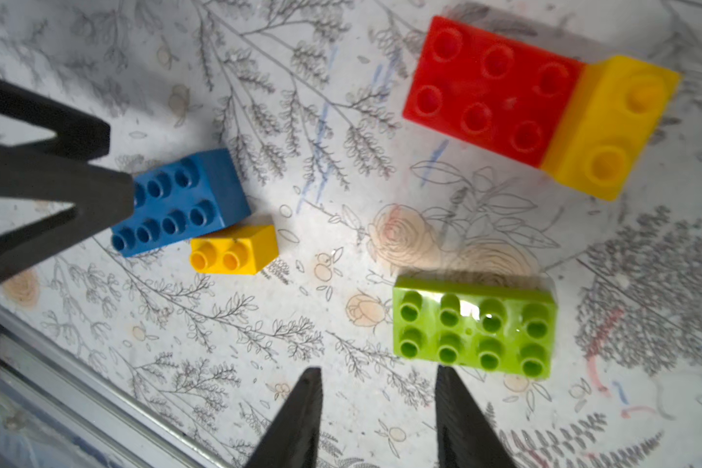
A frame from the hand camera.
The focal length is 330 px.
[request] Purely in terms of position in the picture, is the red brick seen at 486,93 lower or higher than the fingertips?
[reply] higher
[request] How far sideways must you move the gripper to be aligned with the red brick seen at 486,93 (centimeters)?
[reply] 3.4cm to the right
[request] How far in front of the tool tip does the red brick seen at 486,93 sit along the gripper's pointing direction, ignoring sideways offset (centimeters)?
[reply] 4.5cm
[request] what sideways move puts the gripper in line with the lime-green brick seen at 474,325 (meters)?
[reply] 0.038m to the right
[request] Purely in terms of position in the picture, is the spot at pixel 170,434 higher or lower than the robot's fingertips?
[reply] lower
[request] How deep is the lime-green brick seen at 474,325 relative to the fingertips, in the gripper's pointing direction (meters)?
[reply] 0.035m
